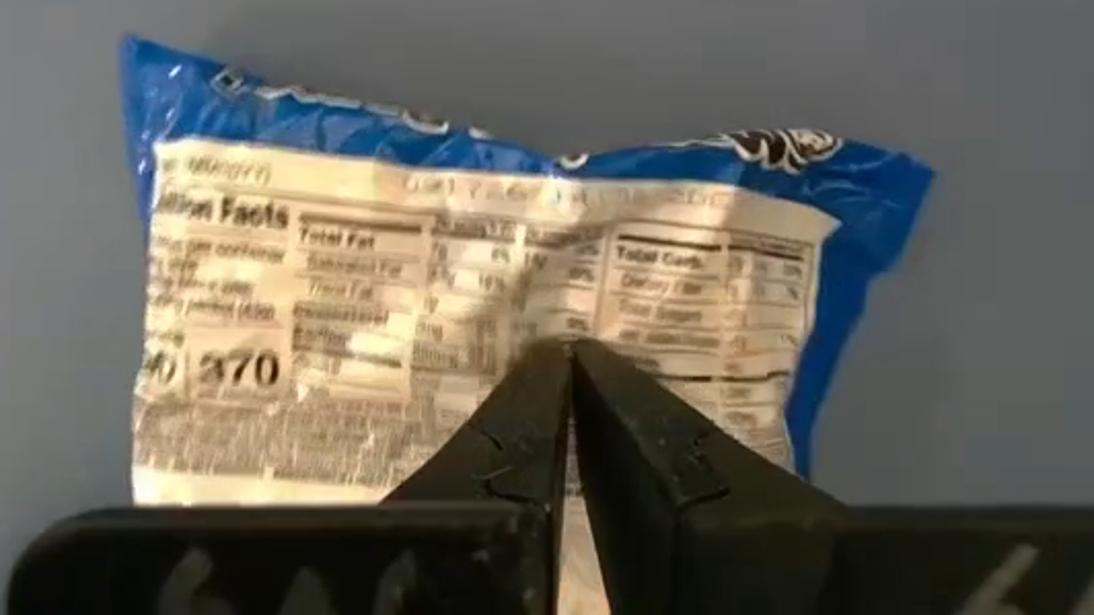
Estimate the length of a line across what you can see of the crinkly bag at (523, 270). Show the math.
Real size: about 12.2 cm
Endpoints: (149, 270), (881, 270)
Size in the image = 881 - 149 = 732 px
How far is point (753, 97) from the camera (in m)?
0.119
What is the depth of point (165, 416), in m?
0.104
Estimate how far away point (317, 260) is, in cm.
10.0
